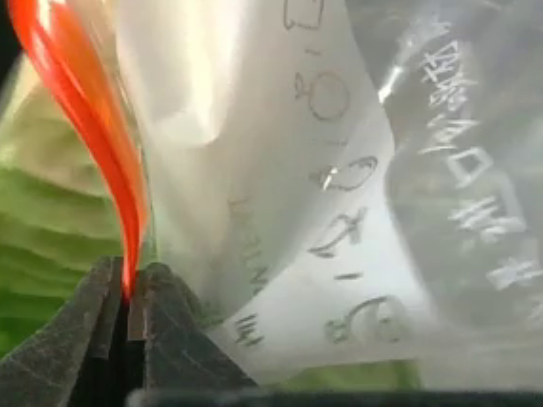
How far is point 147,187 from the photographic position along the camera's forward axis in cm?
13.8

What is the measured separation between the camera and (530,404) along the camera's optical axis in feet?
0.121

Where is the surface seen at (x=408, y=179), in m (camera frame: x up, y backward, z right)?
(0.011, -0.384, 0.060)

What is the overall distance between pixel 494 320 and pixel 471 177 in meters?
0.062

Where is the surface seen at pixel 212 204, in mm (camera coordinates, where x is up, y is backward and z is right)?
(0, -140, -10)

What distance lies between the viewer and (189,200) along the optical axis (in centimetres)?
13.9

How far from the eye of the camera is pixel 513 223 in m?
0.337

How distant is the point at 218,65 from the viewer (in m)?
0.144

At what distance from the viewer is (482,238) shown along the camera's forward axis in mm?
345

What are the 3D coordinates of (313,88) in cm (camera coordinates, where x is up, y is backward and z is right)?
(2.1, -14.9, 0.7)

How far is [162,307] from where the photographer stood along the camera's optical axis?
11.6 centimetres

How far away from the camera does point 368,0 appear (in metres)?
0.439

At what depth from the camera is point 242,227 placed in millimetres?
141

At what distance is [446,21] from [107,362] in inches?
12.99

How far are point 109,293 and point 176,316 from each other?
16 mm
